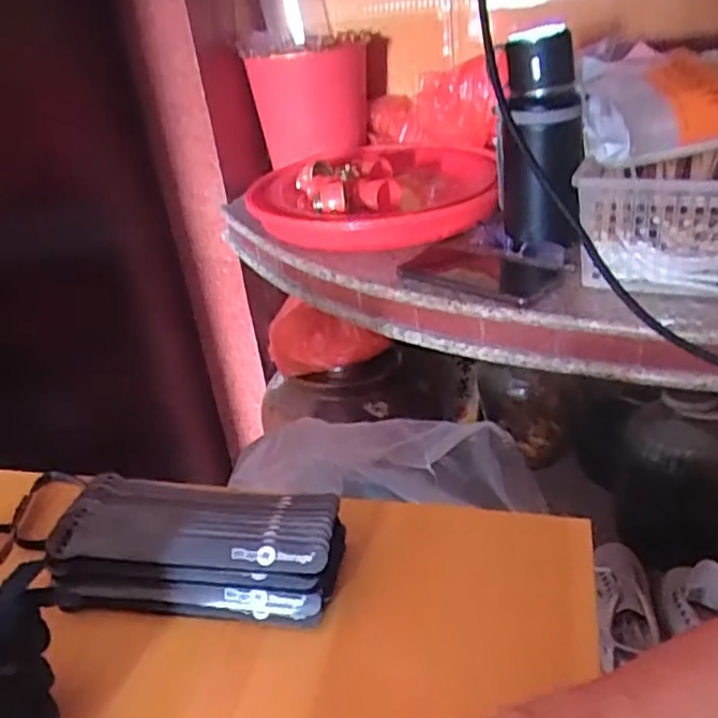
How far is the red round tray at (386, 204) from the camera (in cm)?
96.4
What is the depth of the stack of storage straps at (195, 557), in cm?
52.7
